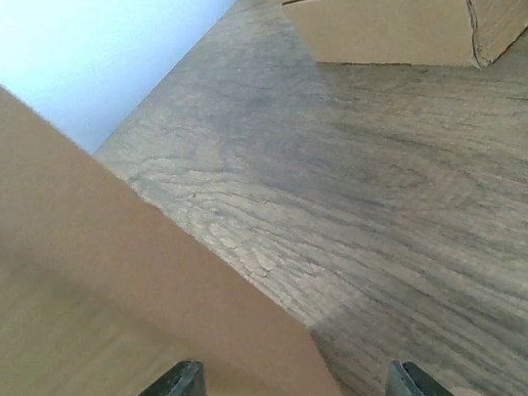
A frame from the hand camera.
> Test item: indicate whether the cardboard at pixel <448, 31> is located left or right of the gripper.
Looks like right.
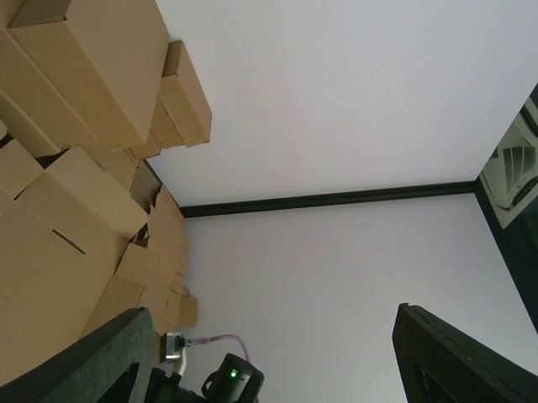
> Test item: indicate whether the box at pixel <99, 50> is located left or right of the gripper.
Looks like left.
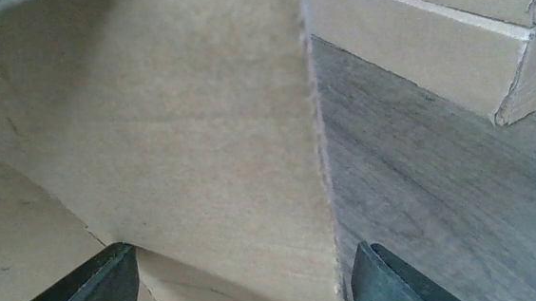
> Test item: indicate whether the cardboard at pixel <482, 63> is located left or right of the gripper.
Looks like right.
